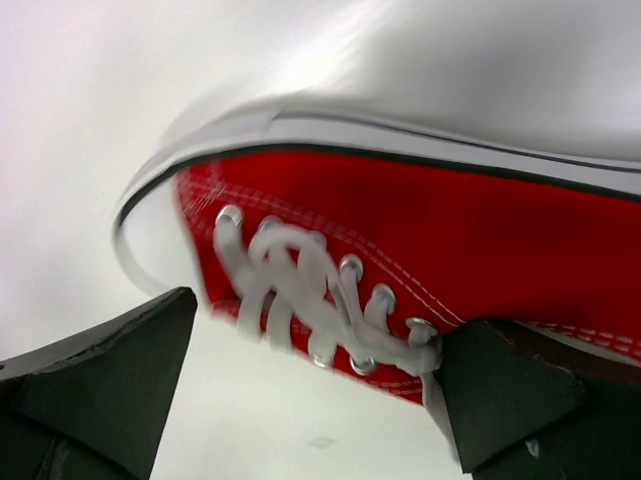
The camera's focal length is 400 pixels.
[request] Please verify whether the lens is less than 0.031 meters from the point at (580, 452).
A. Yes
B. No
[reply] B. No
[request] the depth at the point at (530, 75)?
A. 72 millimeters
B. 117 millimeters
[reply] B. 117 millimeters
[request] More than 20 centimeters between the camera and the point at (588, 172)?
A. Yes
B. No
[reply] B. No
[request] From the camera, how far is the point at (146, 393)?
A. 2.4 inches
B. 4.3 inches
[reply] B. 4.3 inches
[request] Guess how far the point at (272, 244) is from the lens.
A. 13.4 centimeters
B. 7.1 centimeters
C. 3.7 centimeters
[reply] A. 13.4 centimeters
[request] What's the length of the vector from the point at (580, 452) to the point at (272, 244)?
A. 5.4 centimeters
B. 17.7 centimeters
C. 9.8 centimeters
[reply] C. 9.8 centimeters
